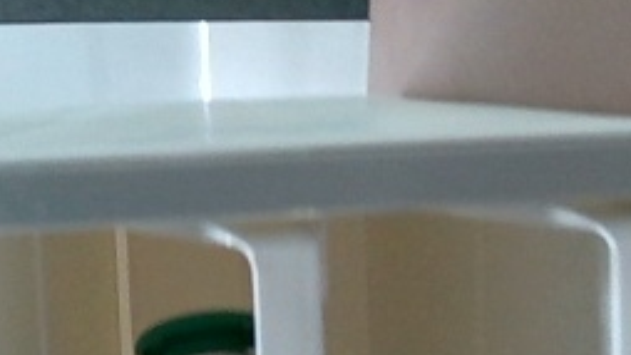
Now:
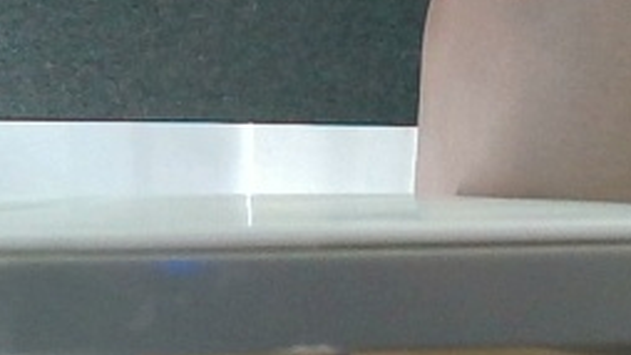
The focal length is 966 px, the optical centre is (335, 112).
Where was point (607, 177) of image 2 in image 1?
[519, 84]
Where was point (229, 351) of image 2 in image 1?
[249, 217]
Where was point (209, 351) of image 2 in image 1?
[237, 217]
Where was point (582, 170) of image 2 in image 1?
[501, 77]
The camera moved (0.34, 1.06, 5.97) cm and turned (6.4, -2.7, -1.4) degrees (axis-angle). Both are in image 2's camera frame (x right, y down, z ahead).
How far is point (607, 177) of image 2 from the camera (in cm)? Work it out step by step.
Same point in image 1: (519, 84)
Lens distortion: small
With the camera's turn undone = (519, 84) rotated by (-6.4, 2.7, 1.4) degrees = (567, 198)
Shift in x = 567 - 607 = -40 px
Pixels from centre = 567 - 335 = 232 px
Depth = (focal length * move right - pixels from centre * move ahead) / shift = (966 * 0.34 - 232 * 5.97) / (-40) = (328.44 - 1385.04) / (-40) = -1056.6 / (-40) = 26.4 cm
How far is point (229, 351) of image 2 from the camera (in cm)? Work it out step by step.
Same point in image 1: (249, 217)
Lens distortion: small
With the camera's turn undone = (249, 217) rotated by (-6.4, 2.7, 1.4) degrees = (290, 326)
Shift in x = 290 - 229 = 61 px
Pixels from centre = 290 - 335 = -45 px
Depth = (focal length * move right - pixels from centre * move ahead) / shift = (966 * 0.34 - (-45) * 5.97) / 61 = (328.44 - (-268.65)) / 61 = 597.09 / 61 = 9.8 cm
